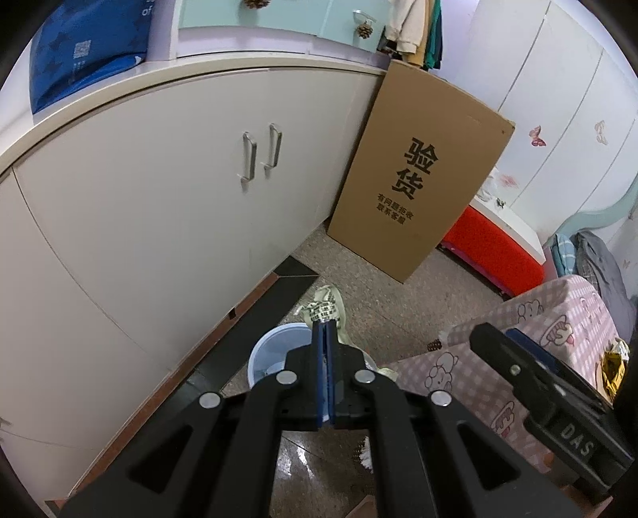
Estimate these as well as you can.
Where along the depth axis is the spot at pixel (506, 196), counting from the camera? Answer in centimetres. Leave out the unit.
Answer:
113.1
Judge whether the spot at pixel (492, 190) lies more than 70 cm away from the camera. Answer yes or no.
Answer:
yes
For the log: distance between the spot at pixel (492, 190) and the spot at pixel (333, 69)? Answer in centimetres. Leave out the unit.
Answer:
105.0
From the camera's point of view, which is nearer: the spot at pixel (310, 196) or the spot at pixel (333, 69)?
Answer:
spot at pixel (333, 69)
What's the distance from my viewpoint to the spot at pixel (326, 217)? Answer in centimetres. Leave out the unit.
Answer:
109.6
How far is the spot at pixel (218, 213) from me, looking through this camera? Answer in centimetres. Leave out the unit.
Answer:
43.0
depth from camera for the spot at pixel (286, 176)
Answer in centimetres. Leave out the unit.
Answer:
57.0
